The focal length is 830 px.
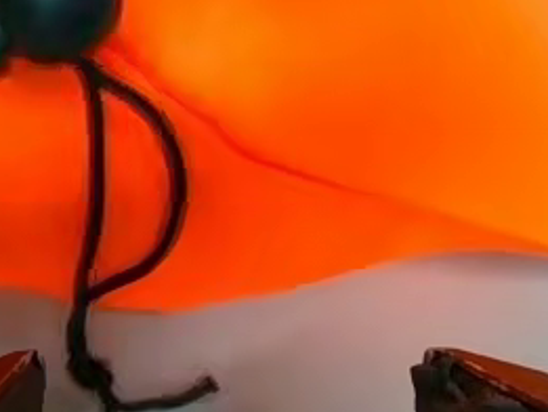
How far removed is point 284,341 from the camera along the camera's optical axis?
164mm

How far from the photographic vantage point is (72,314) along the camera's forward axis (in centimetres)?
14.2

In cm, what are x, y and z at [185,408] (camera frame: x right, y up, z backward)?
(-1.6, -3.6, -14.5)

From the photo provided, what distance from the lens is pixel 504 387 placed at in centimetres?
8.3

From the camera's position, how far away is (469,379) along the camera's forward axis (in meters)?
0.090

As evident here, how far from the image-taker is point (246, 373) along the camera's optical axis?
15.6 cm

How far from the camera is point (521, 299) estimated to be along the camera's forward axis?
0.710ft

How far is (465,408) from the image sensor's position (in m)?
0.087

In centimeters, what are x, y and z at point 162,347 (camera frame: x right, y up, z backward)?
(-2.0, -2.6, -15.0)

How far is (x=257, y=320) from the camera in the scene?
164 mm

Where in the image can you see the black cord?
(99, 251)
